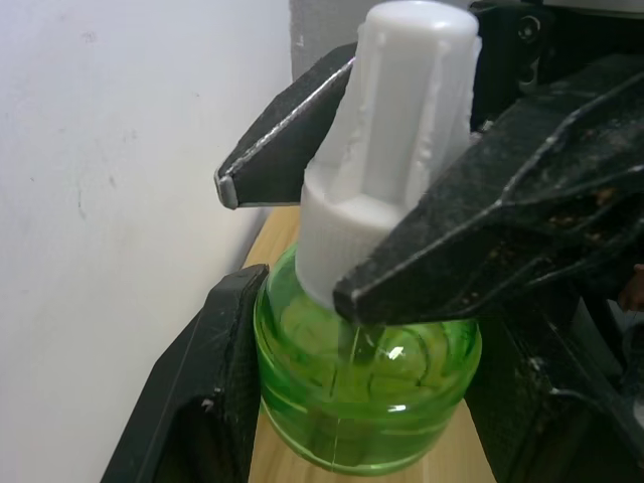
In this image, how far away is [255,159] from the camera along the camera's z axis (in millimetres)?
60

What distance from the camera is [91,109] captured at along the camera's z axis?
0.23m

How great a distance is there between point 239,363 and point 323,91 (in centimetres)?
4.5

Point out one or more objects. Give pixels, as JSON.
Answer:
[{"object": "liquid bottle", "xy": [366, 372]}]

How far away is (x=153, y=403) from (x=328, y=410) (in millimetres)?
27

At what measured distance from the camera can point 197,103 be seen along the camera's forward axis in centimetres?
35.9

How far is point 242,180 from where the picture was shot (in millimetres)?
63

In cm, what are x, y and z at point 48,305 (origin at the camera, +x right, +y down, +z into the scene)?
(-14.0, 3.3, 20.3)

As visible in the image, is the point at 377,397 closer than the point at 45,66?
Yes

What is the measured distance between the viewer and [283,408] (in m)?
0.07

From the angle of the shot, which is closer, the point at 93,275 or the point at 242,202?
the point at 242,202

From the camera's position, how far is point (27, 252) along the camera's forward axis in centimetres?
19.0

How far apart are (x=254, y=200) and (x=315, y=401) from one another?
0.04 metres

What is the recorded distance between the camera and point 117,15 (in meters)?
0.25

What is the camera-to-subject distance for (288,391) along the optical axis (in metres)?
0.07

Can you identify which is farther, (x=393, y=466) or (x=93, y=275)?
(x=93, y=275)

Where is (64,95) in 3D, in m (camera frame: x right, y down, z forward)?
(-0.135, -0.077, 0.208)

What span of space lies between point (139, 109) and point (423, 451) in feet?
0.91
